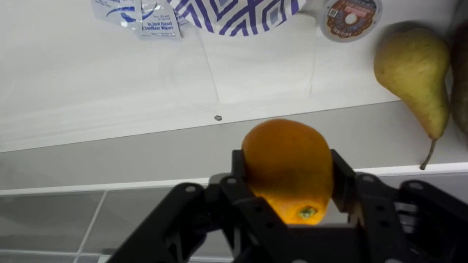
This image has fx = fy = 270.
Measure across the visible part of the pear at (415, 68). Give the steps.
Real span: about 11.8 cm
Opposite edges: (397, 32), (445, 129)
Apparent span = sqrt((445 - 397)^2 + (129 - 32)^2) = 108 px
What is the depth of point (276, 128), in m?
0.156
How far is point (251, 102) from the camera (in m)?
0.391
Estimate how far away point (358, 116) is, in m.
0.377
